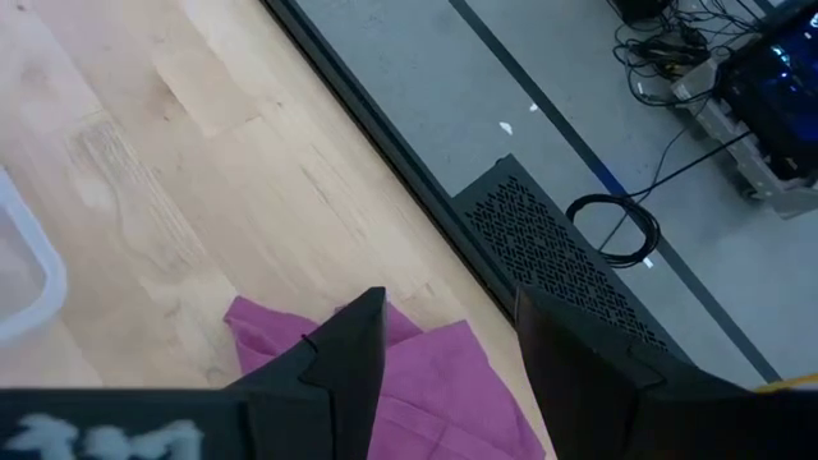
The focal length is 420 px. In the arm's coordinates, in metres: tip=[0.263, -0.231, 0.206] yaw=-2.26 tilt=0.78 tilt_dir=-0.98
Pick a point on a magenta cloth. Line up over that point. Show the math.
Magenta cloth: at (450, 417)
Spot straight below the gripper: (347, 363)
Offset right in the picture ≈ 0.066 m
Offset up in the picture ≈ -0.036 m
Picture right, in the arm's axes = (cos(yaw), sin(yaw)) = (cos(-2.26), sin(-2.26)) = (-0.636, -0.772)
Picture up, in the arm's axes = (-sin(yaw), cos(yaw)) = (0.772, -0.636)
Move = offset right × picture right + offset up × picture up = 0.066 × (-0.636, -0.772) + (-0.036) × (0.772, -0.636) = (-0.070, -0.028) m
Goal = tip + move = (0.263, -0.231) + (-0.070, -0.028) = (0.193, -0.259) m
Distance to move = √((-0.070)² + (-0.028)²) = 0.075 m
Lined up to begin with (within 0.02 m)? 0.075 ≥ 0.02, so no
